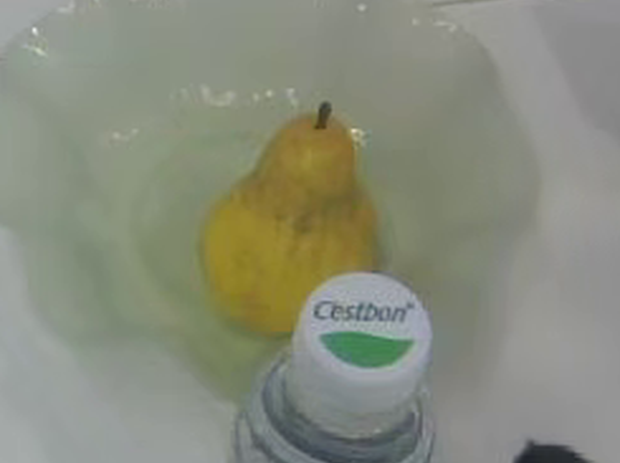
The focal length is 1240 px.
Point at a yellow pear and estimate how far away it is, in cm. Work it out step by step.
Pixel: (292, 226)
Edge pixels: (209, 285), (355, 176)
Span in pixels = sqrt((355 - 209)**2 + (285 - 176)**2) = 182 px
Real span ~ 6.8 cm
Distance = focal length * real span / span in pixels = 1240 * 6.8 / 182 = 46.3 cm
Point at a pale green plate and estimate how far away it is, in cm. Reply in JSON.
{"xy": [153, 87], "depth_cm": 54.9}
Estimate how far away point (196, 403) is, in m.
0.478
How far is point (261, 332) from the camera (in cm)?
47.5
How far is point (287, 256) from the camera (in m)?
0.447
